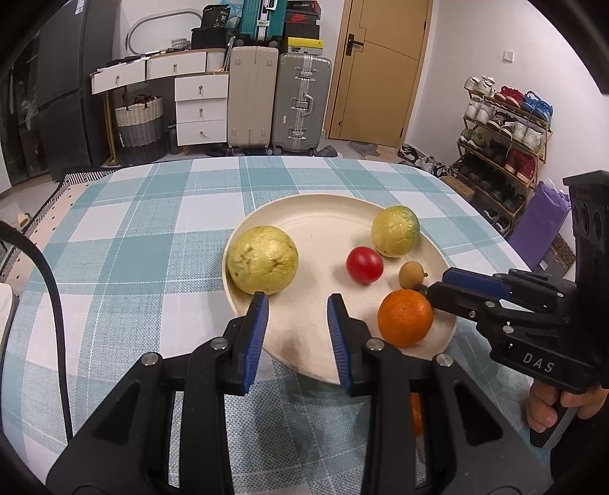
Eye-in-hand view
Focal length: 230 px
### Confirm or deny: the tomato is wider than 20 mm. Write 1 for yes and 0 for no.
1

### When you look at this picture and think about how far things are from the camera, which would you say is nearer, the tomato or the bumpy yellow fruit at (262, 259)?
the bumpy yellow fruit

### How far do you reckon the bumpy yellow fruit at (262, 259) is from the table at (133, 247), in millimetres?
175 mm

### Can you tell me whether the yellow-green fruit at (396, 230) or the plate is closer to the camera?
the yellow-green fruit

